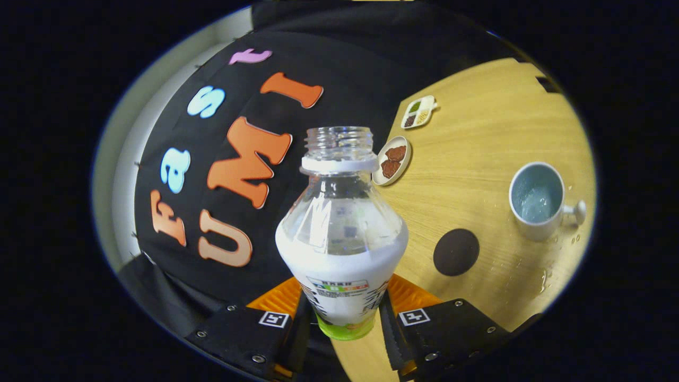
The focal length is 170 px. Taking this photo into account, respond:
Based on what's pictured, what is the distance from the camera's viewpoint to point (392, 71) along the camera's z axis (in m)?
0.691

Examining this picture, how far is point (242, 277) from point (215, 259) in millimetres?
168

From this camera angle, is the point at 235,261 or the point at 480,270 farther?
the point at 235,261

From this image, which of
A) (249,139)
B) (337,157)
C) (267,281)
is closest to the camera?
(337,157)

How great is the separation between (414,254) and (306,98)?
765 millimetres

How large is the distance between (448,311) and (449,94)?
0.670 m

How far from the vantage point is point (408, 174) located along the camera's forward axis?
49.6 cm

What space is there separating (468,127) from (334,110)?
548 millimetres

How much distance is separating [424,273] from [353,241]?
1.042 feet

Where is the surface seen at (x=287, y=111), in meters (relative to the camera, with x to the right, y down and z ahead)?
(-0.237, -0.414, 0.617)

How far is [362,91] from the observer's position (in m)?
0.681

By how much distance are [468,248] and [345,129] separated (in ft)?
0.999

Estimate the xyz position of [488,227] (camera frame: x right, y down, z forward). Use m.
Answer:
(0.243, 0.058, 0.216)

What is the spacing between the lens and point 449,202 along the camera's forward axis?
32.3 cm

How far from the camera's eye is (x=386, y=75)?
2.261 feet

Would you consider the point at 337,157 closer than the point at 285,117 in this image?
Yes

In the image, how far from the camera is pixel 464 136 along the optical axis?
329 mm

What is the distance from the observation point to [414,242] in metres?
0.364

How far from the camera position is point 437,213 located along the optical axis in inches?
13.49

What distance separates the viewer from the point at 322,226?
68 millimetres

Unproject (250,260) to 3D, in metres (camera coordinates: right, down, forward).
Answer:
(-0.426, 0.325, 0.663)

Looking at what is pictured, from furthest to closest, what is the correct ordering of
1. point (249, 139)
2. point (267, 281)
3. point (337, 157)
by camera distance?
point (267, 281) > point (249, 139) > point (337, 157)

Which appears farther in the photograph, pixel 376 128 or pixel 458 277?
pixel 376 128
